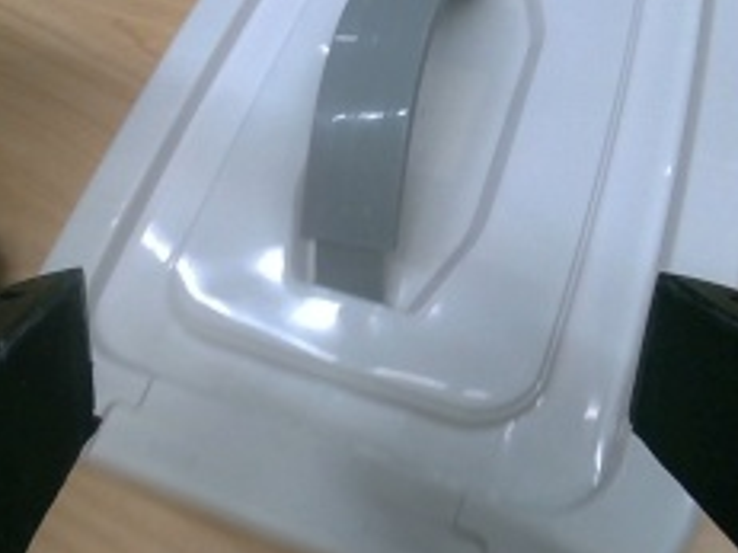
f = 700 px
Q1. Quick sanity check: pixel (186, 75) more than 0.5 metres out from the camera? True or false?
A1. false

Q2. If I'm looking through this camera, how far away is the lid at pixel (608, 135)? Answer in m. Use a full sentence.
A2. The photo places the lid at pixel (608, 135) at a depth of 0.197 metres.

Q3. Which sits closer to the camera, pixel (317, 417) or pixel (646, 17), in this frame? Use a full sentence.
A3. Out of pixel (317, 417) and pixel (646, 17), closest to the camera is pixel (317, 417).

Q4. I need the actual distance from pixel (646, 17) to the lid at pixel (608, 135), not the on-screen one. Answer in m. Use a full sentence.
A4. The estimated distance from the lid at pixel (608, 135) to pixel (646, 17) is 0.047 metres.

Q5. Camera-to-pixel (487, 151) range? Answer in m. Use a full sentence.
A5. Pixel (487, 151) is at a depth of 0.195 metres.

Q6. What distance is pixel (397, 23) from the camera at? Answer in m. Use a full sentence.
A6. The photo places pixel (397, 23) at a depth of 0.165 metres.

